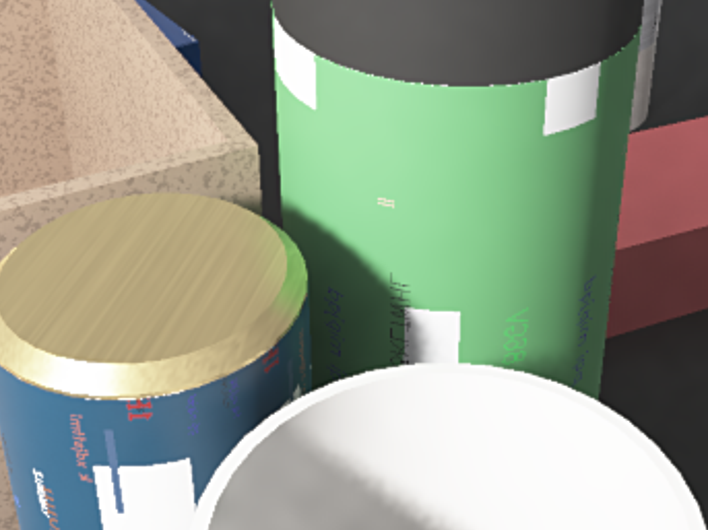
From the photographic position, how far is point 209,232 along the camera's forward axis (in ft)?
0.888

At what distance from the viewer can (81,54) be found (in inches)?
17.15

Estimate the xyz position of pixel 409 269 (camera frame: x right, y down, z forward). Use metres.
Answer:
(0.013, 0.001, 0.284)

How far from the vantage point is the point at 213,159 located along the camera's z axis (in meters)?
0.300

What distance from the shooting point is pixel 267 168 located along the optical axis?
0.521 meters

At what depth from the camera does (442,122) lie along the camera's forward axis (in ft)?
0.851

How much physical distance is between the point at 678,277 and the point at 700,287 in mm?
13

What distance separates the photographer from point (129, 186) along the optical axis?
294 millimetres

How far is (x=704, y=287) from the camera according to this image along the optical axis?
1.422 ft

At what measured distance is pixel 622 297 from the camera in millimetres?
420

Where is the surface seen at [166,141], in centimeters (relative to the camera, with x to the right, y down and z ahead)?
(-5.4, -3.6, 36.1)

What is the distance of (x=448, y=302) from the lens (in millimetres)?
288

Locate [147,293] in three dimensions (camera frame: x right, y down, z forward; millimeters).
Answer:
(-41, 5, 254)
